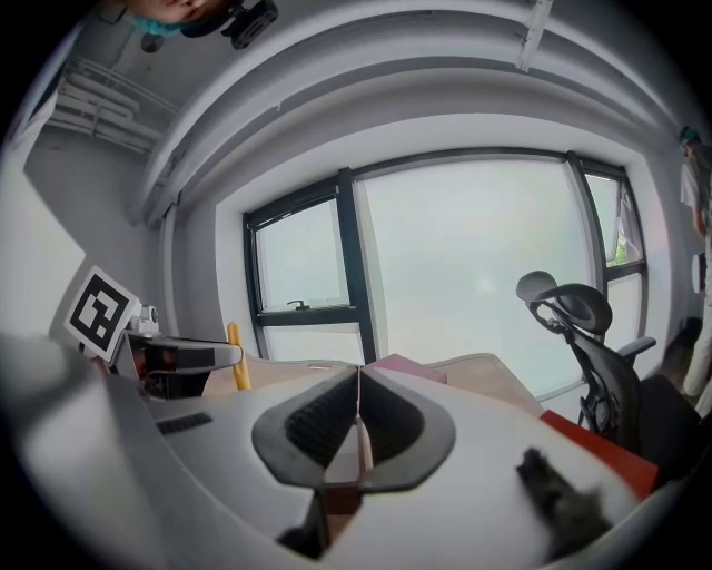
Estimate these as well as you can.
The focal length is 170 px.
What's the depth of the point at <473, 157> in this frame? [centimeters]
76.1 cm
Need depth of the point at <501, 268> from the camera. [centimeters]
79.6 cm
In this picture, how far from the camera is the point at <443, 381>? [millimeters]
405 mm
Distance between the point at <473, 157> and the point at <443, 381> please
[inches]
47.2 in
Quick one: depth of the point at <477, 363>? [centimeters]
46.4 cm
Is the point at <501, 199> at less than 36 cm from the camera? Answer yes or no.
no
